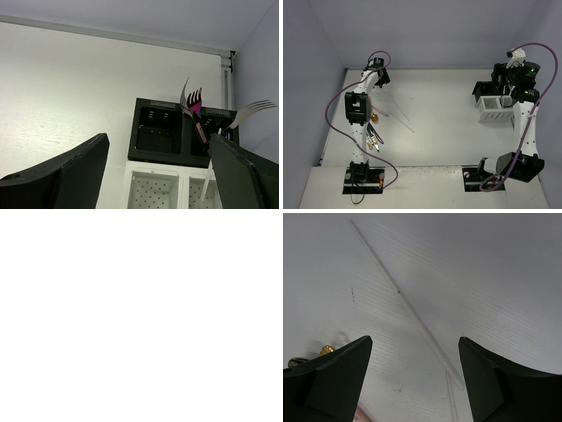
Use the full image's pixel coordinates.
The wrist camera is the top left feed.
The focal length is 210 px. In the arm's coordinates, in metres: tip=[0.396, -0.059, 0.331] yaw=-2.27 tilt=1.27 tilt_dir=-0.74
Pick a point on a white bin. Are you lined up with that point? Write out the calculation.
White bin: at (154, 201)
Spot straight below the gripper: (143, 173)
Error right in the image ≈ 0.028 m
Error up in the image ≈ -0.041 m
Image right, in the arm's axes = (cos(yaw), sin(yaw)) = (cos(-2.27), sin(-2.27)) = (-0.644, -0.765)
Image up, in the arm's axes = (-sin(yaw), cos(yaw)) = (0.765, -0.644)
Move = error right × image right + error up × image up = 0.028 × (-0.644, -0.765) + (-0.041) × (0.765, -0.644) = (-0.049, 0.005) m
Target = tip + move = (0.396, -0.059) + (-0.049, 0.005) = (0.347, -0.054) m
Length of the move = √((-0.049)² + 0.005²) = 0.049 m
Lined up (within 0.02 m)? 0.049 ≥ 0.02, so no
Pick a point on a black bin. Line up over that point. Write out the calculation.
Black bin: at (159, 130)
Spot straight below the gripper: (143, 173)
Error right in the image ≈ 0.039 m
Error up in the image ≈ 0.102 m
Image right, in the arm's axes = (cos(yaw), sin(yaw)) = (cos(-2.27), sin(-2.27)) = (-0.644, -0.765)
Image up, in the arm's axes = (-sin(yaw), cos(yaw)) = (0.765, -0.644)
Move = error right × image right + error up × image up = 0.039 × (-0.644, -0.765) + 0.102 × (0.765, -0.644) = (0.053, -0.096) m
Target = tip + move = (0.396, -0.059) + (0.053, -0.096) = (0.449, -0.155) m
Length of the move = √(0.053² + (-0.096)²) = 0.110 m
Lined up before the move (within 0.02 m)? 0.110 ≥ 0.02, so no
